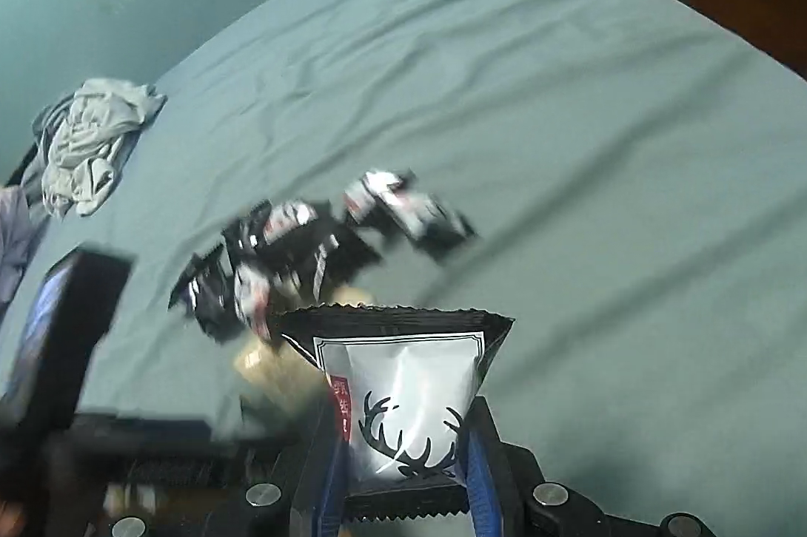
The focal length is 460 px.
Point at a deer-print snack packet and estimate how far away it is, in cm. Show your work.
Location: (406, 373)
Edge pixels: (386, 486), (392, 307)
Size in the image = √((392 − 386)² + (486 − 307)²) = 179 px
Physical size ≈ 4.3 cm
Distance = focal length × physical size ÷ size in the image = 460 × 4.3 ÷ 179 = 11.1 cm
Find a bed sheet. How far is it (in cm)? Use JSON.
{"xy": [752, 336], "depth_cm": 18.9}
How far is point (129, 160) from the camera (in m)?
0.62
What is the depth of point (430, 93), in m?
0.38
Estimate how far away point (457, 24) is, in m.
0.43
